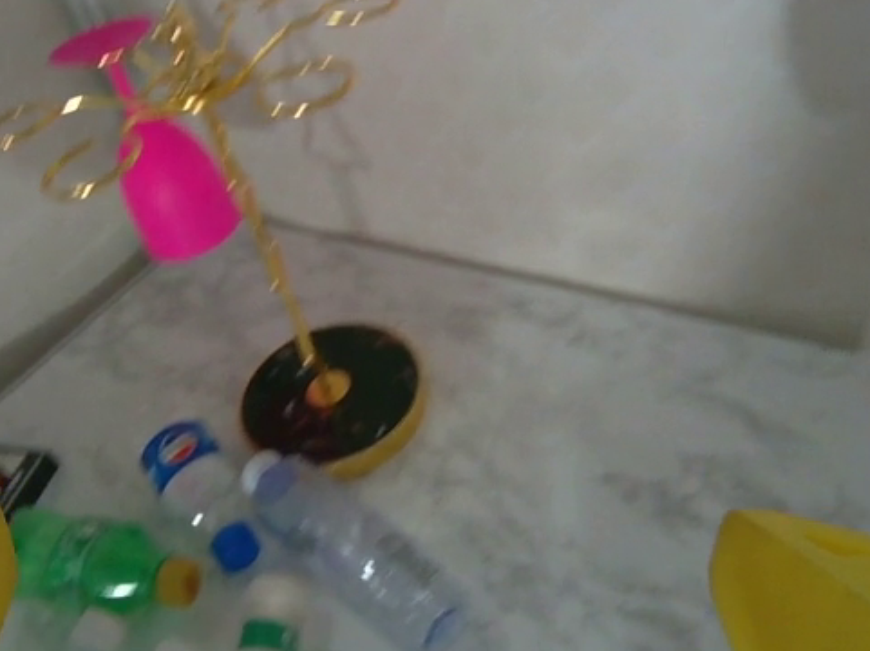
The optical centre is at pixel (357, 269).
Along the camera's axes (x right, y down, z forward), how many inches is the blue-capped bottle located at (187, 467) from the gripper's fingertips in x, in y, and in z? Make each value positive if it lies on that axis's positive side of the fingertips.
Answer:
(-4.8, 4.1, 16.2)
